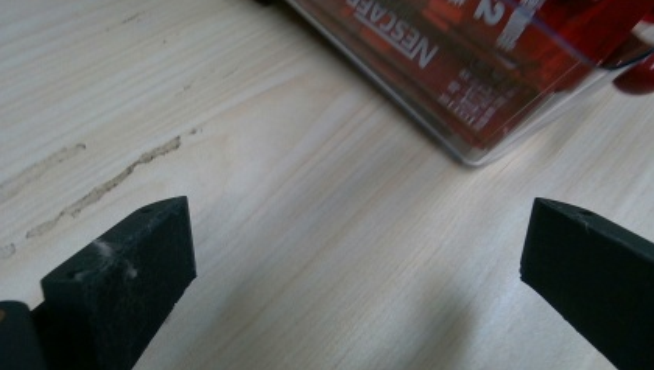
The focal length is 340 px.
Which of the spot at pixel x=592, y=325 and the spot at pixel x=288, y=254 is the camera farther from?

the spot at pixel x=288, y=254

Give me the direct distance from the spot at pixel x=572, y=269 to the spot at pixel x=288, y=254.

8.0 cm

Camera distance of the spot at pixel x=66, y=58?

15.5 cm

Taking depth into account, what's the distance between the spot at pixel x=531, y=83 and the spot at pixel x=151, y=190?

13.1 cm

